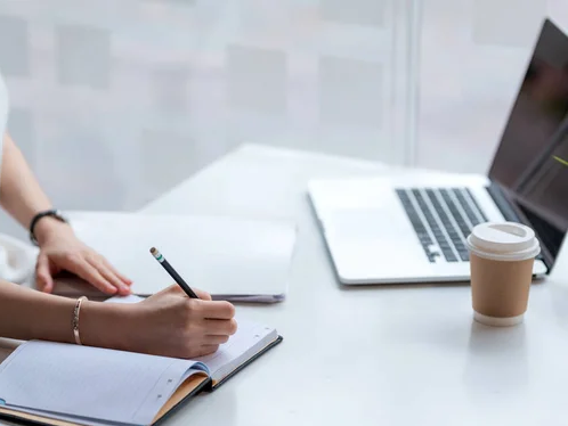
Whats the length of the paper coffee cup
Report lengths in metres.
~0.11 metres
Compute the depth of the laptop keyboard in camera coordinates. Report lengths in metres.
~1.78 metres
Roughly how long would you say the white plastic lid is? Report lengths in metres.
~0.08 metres
